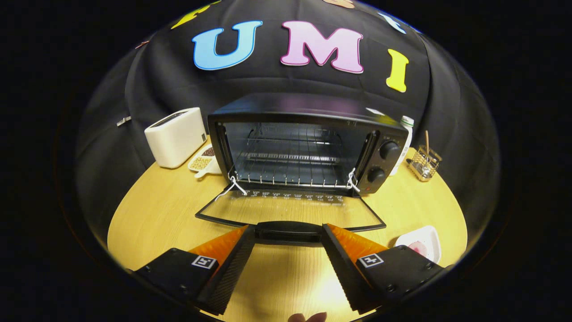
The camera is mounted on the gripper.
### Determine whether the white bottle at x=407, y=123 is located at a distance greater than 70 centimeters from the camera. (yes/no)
No

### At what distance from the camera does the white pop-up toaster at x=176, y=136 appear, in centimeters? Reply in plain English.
The white pop-up toaster at x=176, y=136 appears at a camera distance of 33.7 centimeters.

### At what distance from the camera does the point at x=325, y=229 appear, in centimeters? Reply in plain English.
The depth of the point at x=325, y=229 is 13.3 centimeters.

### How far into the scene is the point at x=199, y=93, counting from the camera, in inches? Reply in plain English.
The distance between the lens and the point at x=199, y=93 is 19.6 inches.

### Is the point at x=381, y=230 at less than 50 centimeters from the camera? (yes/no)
Yes

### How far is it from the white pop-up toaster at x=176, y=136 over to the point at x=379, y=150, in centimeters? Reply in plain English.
The distance separating the white pop-up toaster at x=176, y=136 and the point at x=379, y=150 is roughly 51.8 centimeters.

